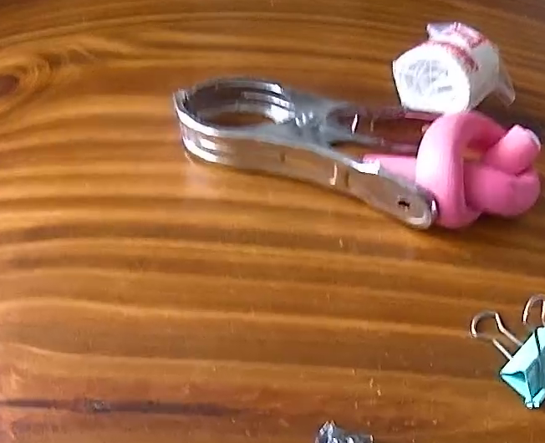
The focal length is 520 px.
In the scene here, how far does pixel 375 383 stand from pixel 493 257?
0.238 feet

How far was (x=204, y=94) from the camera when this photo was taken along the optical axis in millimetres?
217

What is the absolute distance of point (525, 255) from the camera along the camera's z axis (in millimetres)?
186

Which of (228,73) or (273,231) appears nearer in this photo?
(273,231)

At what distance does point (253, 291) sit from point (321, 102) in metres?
0.084

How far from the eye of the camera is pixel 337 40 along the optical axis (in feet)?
0.922

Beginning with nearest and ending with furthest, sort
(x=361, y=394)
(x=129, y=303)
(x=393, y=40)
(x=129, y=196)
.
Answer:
(x=361, y=394)
(x=129, y=303)
(x=129, y=196)
(x=393, y=40)

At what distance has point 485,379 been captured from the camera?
0.500 ft

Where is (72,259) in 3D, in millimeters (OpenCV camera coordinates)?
(-75, 10, 185)

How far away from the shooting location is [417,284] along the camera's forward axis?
0.576 ft

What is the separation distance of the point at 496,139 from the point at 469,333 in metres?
0.083

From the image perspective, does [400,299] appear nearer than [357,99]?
Yes

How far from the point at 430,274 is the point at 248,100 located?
4.12 inches

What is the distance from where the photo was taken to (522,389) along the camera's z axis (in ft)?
0.477

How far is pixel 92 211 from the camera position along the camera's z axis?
199mm

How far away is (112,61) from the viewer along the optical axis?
0.887 feet

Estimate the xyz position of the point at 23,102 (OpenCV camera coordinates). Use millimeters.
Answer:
(-133, -73, 253)

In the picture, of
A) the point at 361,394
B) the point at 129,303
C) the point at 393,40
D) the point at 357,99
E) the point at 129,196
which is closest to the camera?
the point at 361,394

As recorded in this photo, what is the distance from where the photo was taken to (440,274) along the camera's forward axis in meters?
0.179

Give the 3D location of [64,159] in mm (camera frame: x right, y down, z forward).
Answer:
(-93, -33, 220)

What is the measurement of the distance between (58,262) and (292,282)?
0.089 m

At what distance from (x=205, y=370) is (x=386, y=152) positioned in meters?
0.118

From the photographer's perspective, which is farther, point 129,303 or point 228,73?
point 228,73
